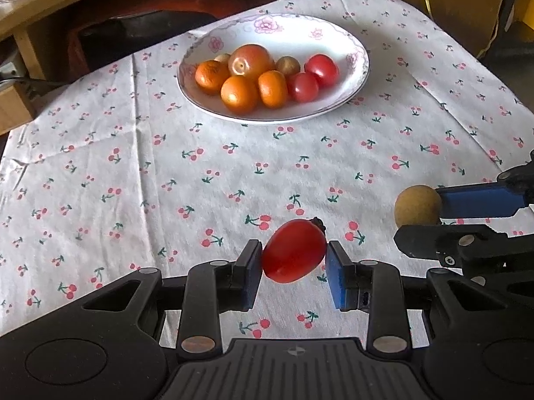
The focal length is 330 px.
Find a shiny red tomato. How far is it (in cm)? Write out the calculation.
Location: (295, 249)
Opposite edges: (276, 230), (314, 268)
Span in the image = sqrt((314 - 276)**2 + (268 - 230)**2) = 54 px
True span ~ 2.5 cm
Depth = focal length * true span / span in the image = 330 * 2.5 / 54 = 15.3 cm
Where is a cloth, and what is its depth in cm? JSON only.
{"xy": [121, 179], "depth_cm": 24.9}
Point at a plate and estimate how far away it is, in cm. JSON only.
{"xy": [297, 35], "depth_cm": 34.5}
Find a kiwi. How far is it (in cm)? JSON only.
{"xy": [418, 205], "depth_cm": 16.1}
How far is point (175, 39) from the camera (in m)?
0.369
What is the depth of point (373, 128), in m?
0.282
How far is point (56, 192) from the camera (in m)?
0.237
